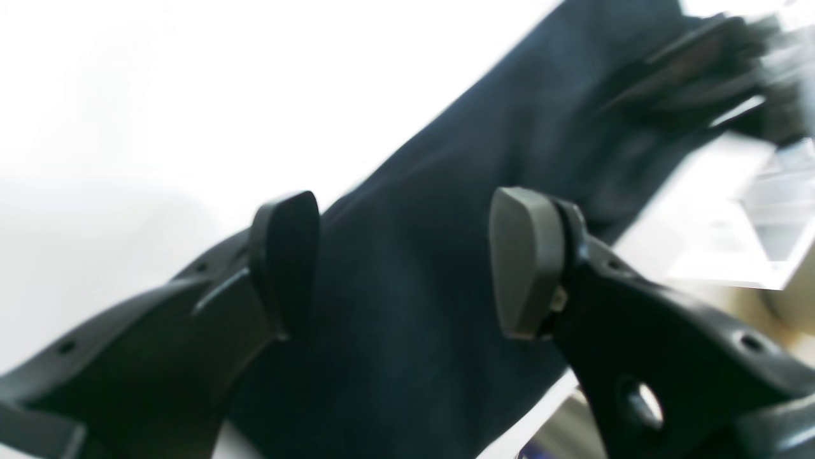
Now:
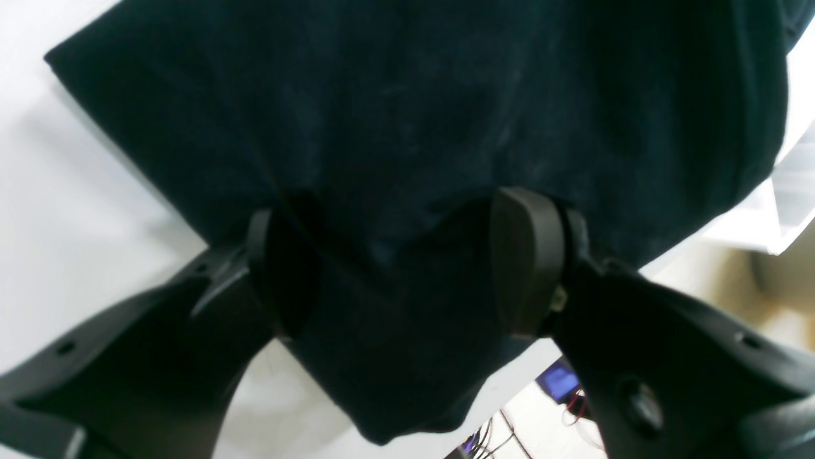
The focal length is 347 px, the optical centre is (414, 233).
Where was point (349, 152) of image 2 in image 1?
[320, 393]
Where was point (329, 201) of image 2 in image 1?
[311, 422]
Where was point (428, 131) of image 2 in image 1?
[365, 373]
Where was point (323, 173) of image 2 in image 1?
[306, 407]
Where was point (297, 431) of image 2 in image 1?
out of view
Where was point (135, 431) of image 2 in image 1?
on the gripper
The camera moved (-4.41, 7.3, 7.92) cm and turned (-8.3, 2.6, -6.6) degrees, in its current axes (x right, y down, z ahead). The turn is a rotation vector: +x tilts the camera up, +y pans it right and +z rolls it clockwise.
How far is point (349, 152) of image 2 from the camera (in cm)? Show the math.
Match in image 1: (320, 393)
Lens distortion: small
Without the rotation = (320, 393) rotated by (8.3, -2.6, 6.6) degrees = (294, 325)
Shift in y = 325 - 152 = 173 px
Pixels from centre = 325 - 233 = 92 px
Depth = (focal length × move down - pixels from centre × move ahead) / shift = (347 × 7.3 - 92 × 7.92) / 173 = (2533.1 - 728.64) / 173 = 1804.46 / 173 = 10.4 cm
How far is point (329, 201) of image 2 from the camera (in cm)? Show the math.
Match in image 1: (311, 422)
Lens distortion: small
Without the rotation = (311, 422) rotated by (8.3, -2.6, 6.6) degrees = (283, 351)
Shift in y = 351 - 201 = 150 px
Pixels from centre = 351 - 233 = 118 px
Depth = (focal length × move down - pixels from centre × move ahead) / shift = (347 × 7.3 - 118 × 7.92) / 150 = (2533.1 - 934.56) / 150 = 1598.54 / 150 = 10.7 cm
